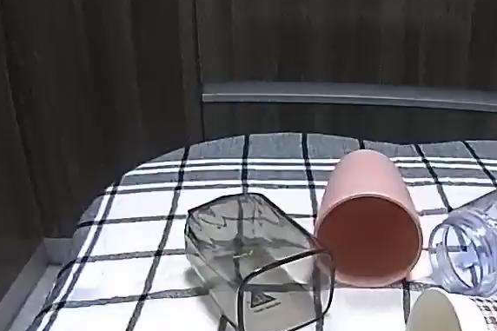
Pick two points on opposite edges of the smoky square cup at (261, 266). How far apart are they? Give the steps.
Physical span ≈ 10.4 cm
Edge pixels: (224, 196), (296, 330)
Span in the image = √((296 - 224)² + (330 - 196)²) = 152 px
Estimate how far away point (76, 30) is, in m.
0.894
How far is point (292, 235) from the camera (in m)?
0.331
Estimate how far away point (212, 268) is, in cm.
32.8
